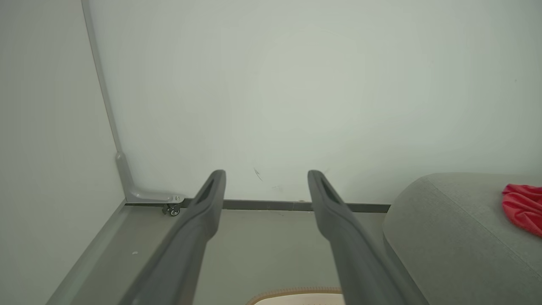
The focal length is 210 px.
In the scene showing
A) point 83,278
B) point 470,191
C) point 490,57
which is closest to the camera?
point 470,191

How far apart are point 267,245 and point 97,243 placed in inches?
21.29

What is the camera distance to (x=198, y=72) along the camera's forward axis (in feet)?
2.11

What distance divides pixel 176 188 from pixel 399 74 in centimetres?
89.1

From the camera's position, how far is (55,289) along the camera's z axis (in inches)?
16.92

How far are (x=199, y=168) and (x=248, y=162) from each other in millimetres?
186

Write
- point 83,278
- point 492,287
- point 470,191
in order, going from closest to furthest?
1. point 492,287
2. point 470,191
3. point 83,278

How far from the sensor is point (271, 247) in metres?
0.71

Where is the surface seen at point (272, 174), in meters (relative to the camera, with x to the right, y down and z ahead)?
(0.007, 0.087, 0.810)

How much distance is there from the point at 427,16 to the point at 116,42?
911mm

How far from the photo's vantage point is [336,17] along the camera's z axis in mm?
592

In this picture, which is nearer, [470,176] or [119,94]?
[470,176]

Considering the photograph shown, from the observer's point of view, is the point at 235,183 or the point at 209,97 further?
the point at 235,183

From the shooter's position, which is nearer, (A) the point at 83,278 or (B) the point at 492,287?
(B) the point at 492,287

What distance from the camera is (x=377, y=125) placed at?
0.74 m

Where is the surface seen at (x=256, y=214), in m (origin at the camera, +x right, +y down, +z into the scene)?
(-0.060, 0.258, 0.850)

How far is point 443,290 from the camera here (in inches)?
16.62

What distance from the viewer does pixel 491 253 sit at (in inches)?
14.15

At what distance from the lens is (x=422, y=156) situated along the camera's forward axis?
2.655ft

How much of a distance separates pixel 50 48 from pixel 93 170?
32.1cm

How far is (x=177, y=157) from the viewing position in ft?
2.48

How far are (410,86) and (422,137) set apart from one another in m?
0.21

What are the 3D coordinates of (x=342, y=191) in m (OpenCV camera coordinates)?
(0.302, 0.167, 0.867)
